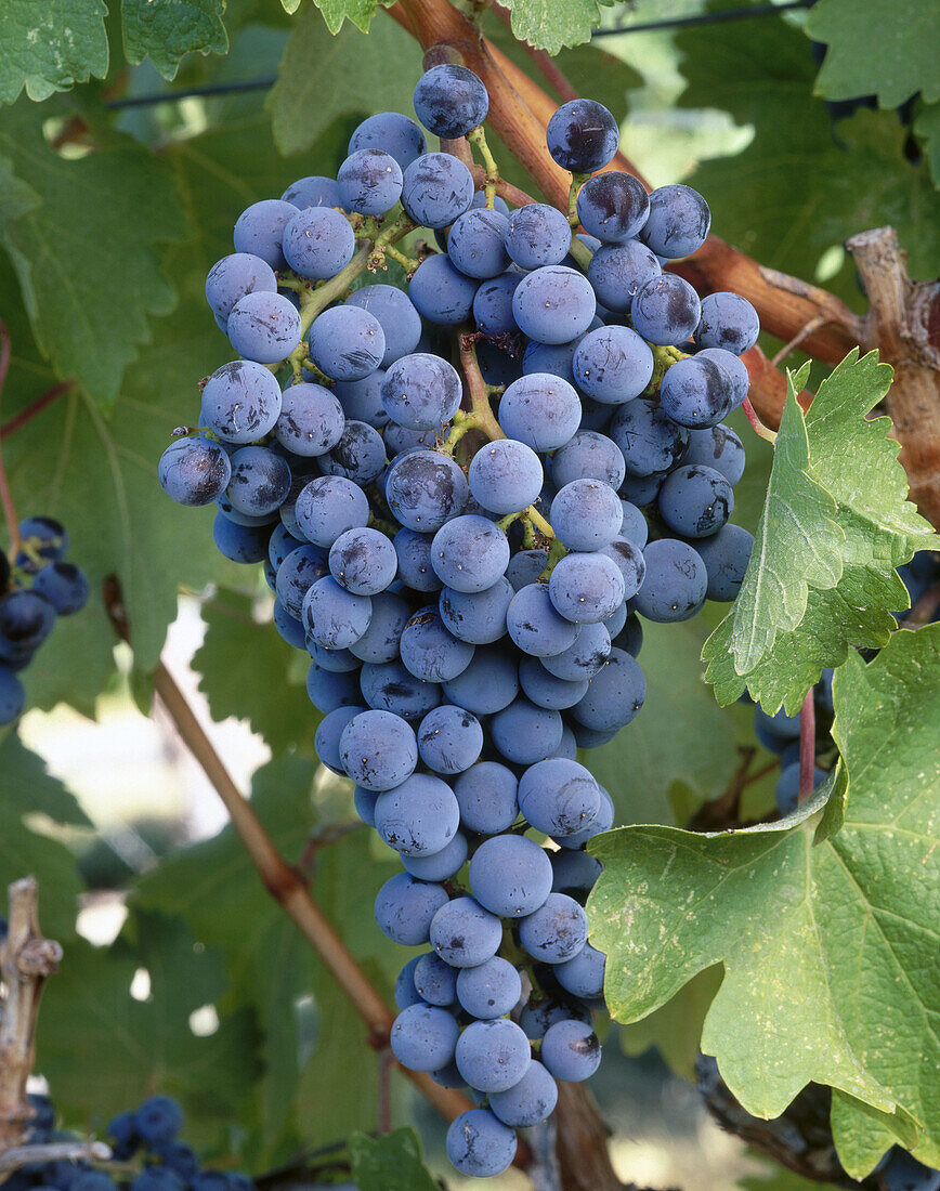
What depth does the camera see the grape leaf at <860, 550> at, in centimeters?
30.5 centimeters.
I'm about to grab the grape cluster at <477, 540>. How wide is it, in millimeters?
Around 91 millimeters across.
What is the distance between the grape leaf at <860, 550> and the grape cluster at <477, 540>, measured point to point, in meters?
Straight line: 0.070 meters.
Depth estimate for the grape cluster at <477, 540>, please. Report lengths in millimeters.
I'd estimate 287 millimeters.
